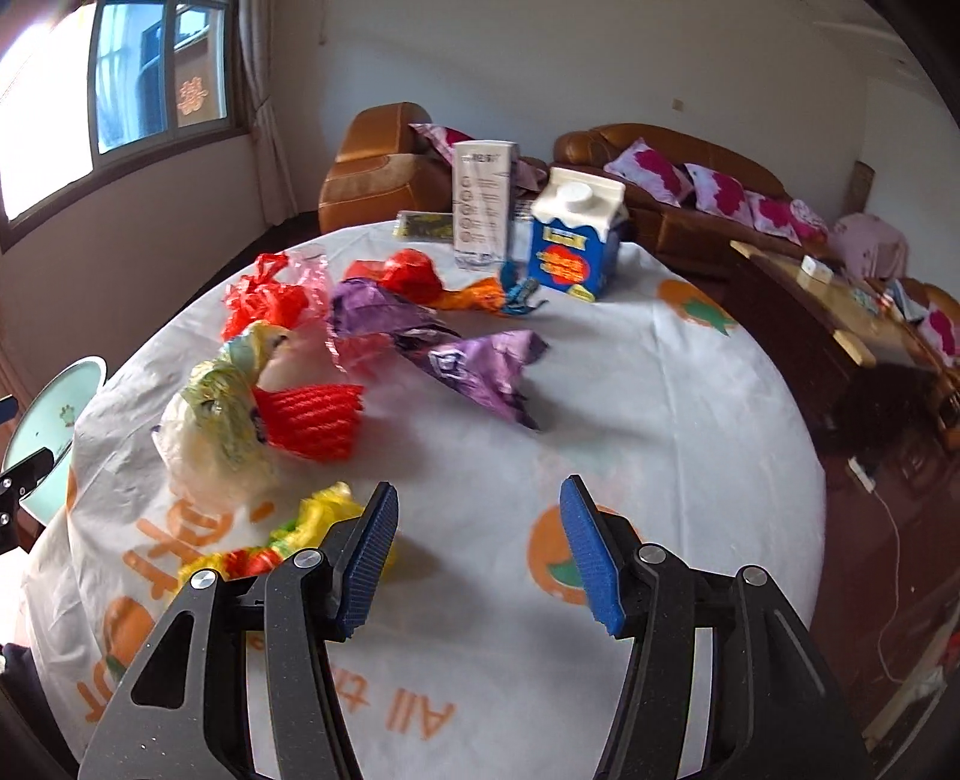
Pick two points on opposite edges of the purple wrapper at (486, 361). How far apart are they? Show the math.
Real span ≈ 4.2 cm
Edge pixels: (466, 396), (504, 331)
Span in the image = √((504 - 466)² + (396 - 331)²) = 75 px
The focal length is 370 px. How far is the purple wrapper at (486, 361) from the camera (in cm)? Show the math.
Depth = focal length × real span / span in the image = 370 × 4.2 / 75 = 20.7 cm
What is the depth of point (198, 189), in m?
1.327
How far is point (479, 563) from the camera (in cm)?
14.7
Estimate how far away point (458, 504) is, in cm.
17.0
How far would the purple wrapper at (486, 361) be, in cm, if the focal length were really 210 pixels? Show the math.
Depth = focal length × real span / span in the image = 210 × 4.2 / 75 = 11.8 cm
